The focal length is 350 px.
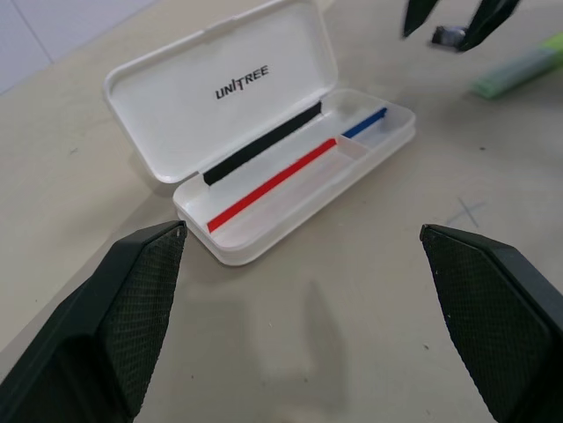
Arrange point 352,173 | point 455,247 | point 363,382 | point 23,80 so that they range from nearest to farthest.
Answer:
point 455,247, point 363,382, point 352,173, point 23,80

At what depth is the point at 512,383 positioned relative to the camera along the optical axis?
0.065 meters

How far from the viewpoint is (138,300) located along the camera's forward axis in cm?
7.0

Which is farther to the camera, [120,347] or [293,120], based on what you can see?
[293,120]

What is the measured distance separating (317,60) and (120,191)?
20.1 cm

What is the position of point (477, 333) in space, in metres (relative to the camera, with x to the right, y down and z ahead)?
(0.043, 0.027, 0.075)

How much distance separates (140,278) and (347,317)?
13.5cm

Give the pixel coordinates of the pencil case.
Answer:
(256,133)

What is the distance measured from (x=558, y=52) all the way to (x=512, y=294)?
35.0 cm

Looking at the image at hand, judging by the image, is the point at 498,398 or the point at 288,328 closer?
the point at 498,398

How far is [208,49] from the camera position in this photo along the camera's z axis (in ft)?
0.804

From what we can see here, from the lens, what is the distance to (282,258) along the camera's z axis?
216 mm

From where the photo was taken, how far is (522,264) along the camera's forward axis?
0.070 m

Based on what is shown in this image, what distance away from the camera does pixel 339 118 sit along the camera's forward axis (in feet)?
0.995

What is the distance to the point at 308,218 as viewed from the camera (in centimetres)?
23.4

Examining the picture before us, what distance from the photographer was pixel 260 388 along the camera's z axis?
16.4 cm

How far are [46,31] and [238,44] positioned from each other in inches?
17.07

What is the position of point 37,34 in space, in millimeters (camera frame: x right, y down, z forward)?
(-358, -263, 503)
